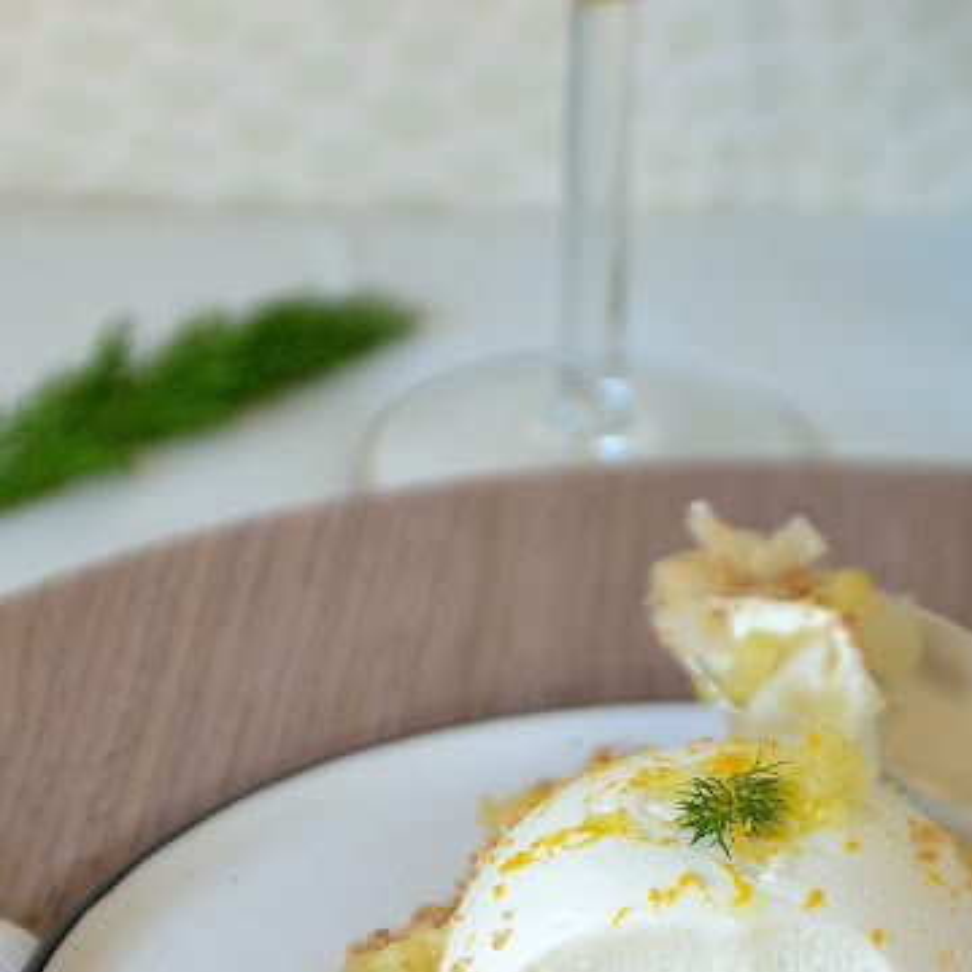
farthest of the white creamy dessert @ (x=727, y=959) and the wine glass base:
The wine glass base.
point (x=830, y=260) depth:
750 millimetres.
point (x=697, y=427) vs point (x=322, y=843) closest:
Point (x=322, y=843).
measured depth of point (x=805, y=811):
444 millimetres.
